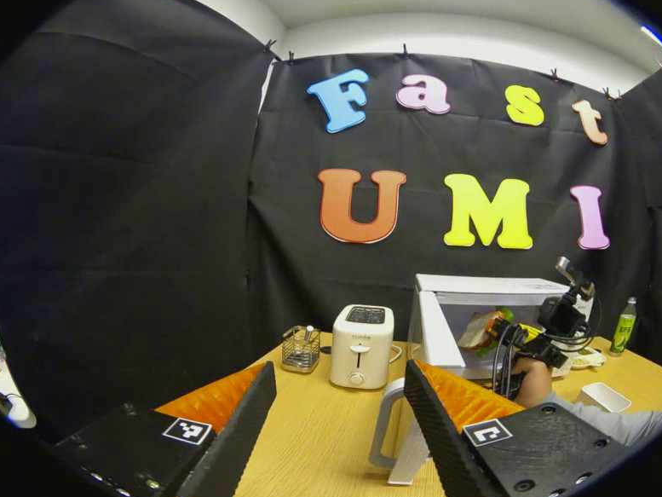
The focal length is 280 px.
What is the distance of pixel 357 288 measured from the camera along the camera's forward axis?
88.8cm

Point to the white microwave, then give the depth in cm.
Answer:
[488, 299], 42.1 cm

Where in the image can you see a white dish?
(603,397)

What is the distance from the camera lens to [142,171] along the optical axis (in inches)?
22.93

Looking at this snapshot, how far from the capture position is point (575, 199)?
2.305ft

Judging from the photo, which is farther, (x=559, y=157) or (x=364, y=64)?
(x=364, y=64)

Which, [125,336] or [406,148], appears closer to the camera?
[125,336]

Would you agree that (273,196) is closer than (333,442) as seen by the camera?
No

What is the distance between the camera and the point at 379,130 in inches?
35.25

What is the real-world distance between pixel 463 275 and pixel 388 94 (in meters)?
0.82

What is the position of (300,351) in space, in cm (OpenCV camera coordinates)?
(-6.7, 24.6, 53.3)

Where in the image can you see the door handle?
(382, 427)

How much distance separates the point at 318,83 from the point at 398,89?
334mm

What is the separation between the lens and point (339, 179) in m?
0.91

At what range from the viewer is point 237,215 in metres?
0.89

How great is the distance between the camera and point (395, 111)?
883 mm

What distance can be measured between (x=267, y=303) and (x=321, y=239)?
0.33 m

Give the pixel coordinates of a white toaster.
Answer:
(360,346)

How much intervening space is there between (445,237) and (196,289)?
32.14 inches

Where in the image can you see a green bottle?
(623,325)

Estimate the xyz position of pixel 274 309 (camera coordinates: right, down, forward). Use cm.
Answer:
(-20.2, 24.4, 93.5)

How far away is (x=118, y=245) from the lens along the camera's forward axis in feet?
1.78

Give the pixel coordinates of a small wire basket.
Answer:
[302,349]
